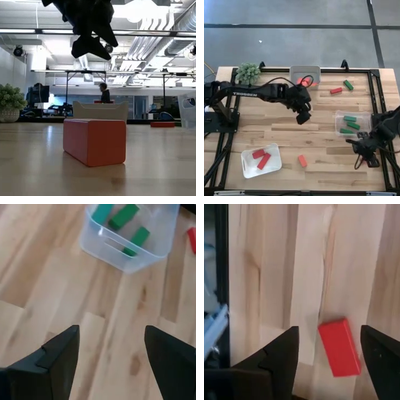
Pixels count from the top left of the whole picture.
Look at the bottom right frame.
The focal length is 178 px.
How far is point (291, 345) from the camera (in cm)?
8.4
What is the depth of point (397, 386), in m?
0.068
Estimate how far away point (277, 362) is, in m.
0.065
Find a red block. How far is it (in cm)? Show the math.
Location: (339, 346)
Edge pixels: (325, 352), (354, 344)
Span in pixels = sqrt((354 - 325)^2 + (352 - 344)^2) = 30 px
True span: about 3.4 cm
Distance = focal length * true span / span in pixels = 178 * 3.4 / 30 = 20.2 cm
